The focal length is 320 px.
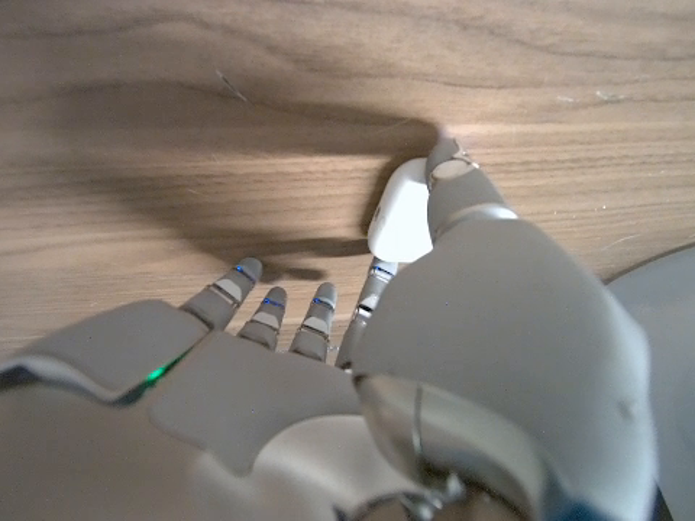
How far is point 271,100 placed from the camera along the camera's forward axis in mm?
115

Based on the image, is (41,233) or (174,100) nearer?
(174,100)

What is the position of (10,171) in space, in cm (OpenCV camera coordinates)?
(-13.2, -3.2, 12.0)

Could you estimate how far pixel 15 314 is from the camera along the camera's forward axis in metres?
0.20

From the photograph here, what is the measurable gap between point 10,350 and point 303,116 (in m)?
0.29

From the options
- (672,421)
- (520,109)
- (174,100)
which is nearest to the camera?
(174,100)

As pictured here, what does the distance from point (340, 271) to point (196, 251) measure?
0.286ft

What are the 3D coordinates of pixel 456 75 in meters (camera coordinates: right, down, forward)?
(0.039, -0.061, 0.120)

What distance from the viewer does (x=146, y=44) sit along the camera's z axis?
9.6 centimetres

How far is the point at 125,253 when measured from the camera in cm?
16.6

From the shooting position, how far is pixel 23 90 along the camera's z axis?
9.9 cm

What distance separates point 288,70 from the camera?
0.11m

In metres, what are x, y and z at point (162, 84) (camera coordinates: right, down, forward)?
(-0.061, -0.054, 0.105)

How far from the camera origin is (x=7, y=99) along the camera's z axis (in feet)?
0.33

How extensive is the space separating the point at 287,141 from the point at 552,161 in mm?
126

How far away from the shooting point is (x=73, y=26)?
3.52 inches

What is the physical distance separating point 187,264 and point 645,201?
26.7 cm

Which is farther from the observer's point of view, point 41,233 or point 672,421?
point 672,421

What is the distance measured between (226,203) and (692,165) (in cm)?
23.9

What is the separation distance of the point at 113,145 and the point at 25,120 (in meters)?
0.03

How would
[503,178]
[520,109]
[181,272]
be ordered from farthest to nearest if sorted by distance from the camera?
[181,272] > [503,178] > [520,109]

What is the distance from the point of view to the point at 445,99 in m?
0.13
